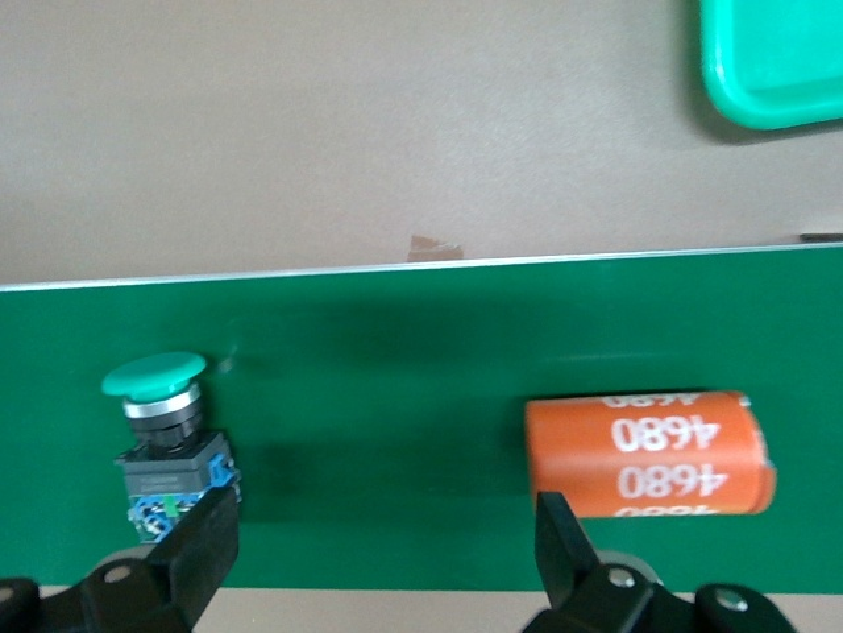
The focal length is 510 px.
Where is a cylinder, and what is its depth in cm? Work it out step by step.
Position in the image: (646, 456)
Edge pixels: (528, 458), (767, 451)
Apparent size = sqrt((767 - 528)^2 + (458 - 451)^2) = 239 px
True size: about 8.4 cm
Depth = focal length * true size / apparent size = 510 * 8.4 / 239 = 17.9 cm
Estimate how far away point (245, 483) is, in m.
0.231
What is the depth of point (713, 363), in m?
0.204
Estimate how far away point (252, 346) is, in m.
0.219
